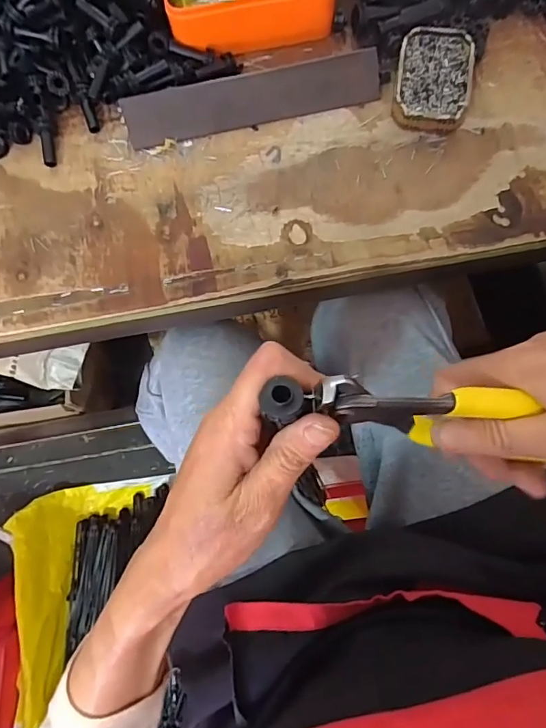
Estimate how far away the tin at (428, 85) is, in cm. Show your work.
Opposite edges: (435, 27), (435, 132)
True size ≈ 9.0 cm
Size in pixels = 132 - 27 = 105 px
Focal length ≈ 480 px
Distance from the camera = focal length * true size / size in pixels = 480 * 9.0 / 105 = 41.1 cm
